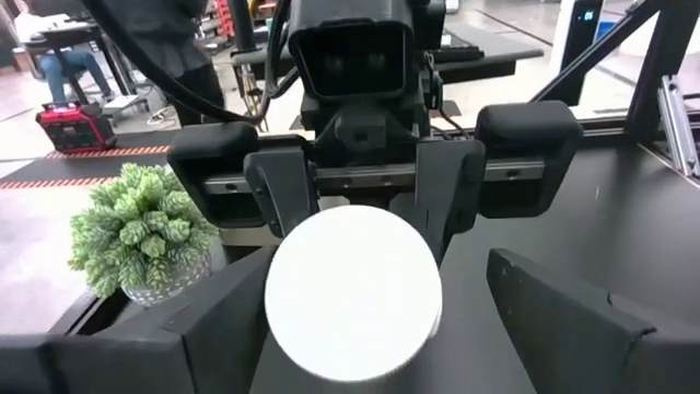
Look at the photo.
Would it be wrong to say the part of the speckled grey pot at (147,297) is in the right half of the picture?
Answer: yes
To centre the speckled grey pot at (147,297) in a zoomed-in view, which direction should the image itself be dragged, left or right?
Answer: right
